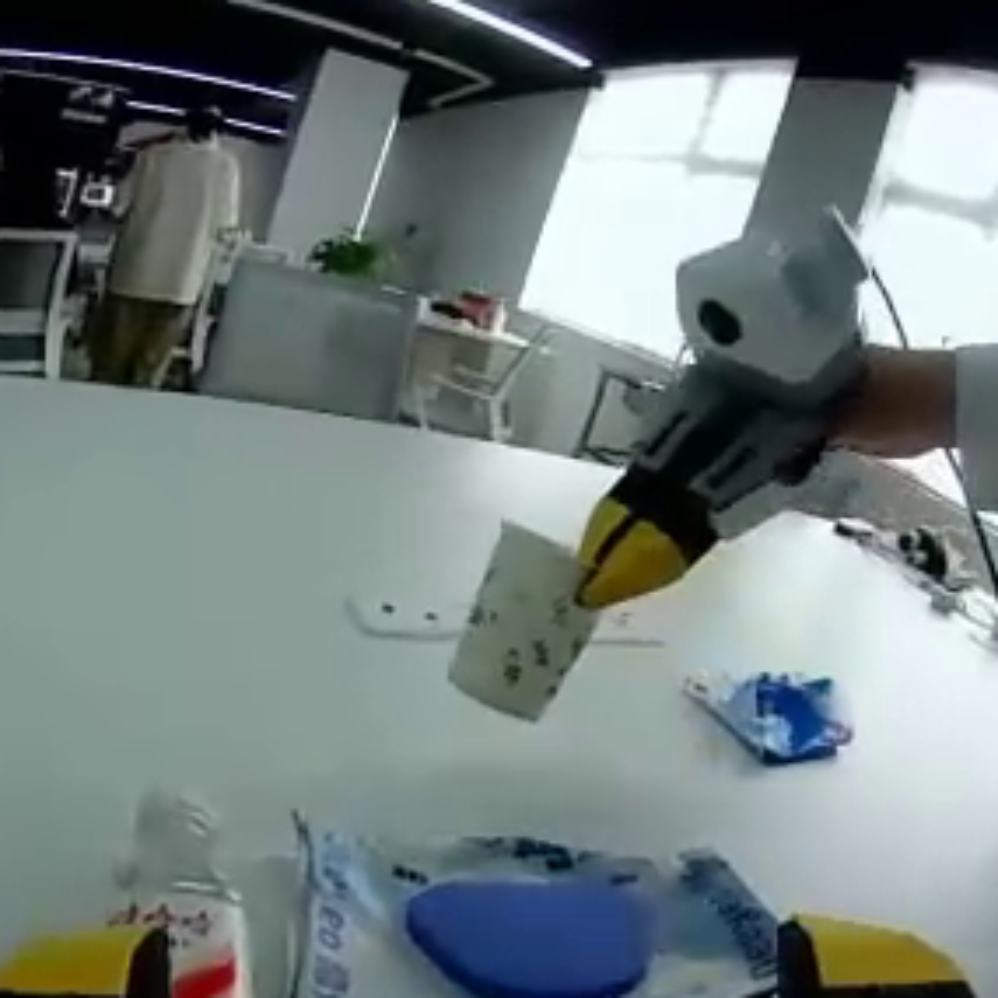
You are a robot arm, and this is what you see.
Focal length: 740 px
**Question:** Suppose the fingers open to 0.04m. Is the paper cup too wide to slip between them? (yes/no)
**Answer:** Yes

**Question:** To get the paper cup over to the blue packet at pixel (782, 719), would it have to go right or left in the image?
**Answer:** Right

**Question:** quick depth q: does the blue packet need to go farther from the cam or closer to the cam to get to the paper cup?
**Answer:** Closer

